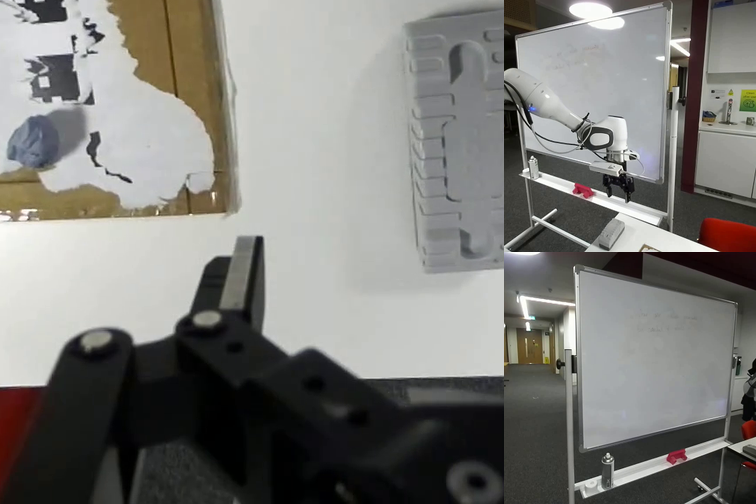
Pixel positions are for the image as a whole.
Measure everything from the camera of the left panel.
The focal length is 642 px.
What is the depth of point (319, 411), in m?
0.089
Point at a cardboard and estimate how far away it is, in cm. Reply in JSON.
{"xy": [178, 1], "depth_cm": 36.1}
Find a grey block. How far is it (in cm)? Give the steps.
Location: (474, 149)
Edges: (462, 12), (474, 270)
Size in the image = sqrt((474 - 462)**2 + (270 - 12)**2) = 258 px
Physical size ~ 13.4 cm
Depth = focal length * physical size / size in the image = 642 * 13.4 / 258 = 33.3 cm
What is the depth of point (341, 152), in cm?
38.3
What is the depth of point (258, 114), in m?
0.381
